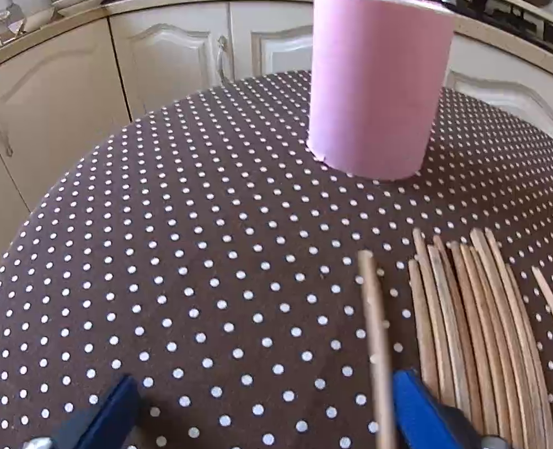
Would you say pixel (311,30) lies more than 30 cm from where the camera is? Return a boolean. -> true
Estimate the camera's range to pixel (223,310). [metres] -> about 0.135 m
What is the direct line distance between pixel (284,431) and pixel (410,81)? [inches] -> about 6.9 in
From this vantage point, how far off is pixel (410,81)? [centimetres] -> about 16.1 cm
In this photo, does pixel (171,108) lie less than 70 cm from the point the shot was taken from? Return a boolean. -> true
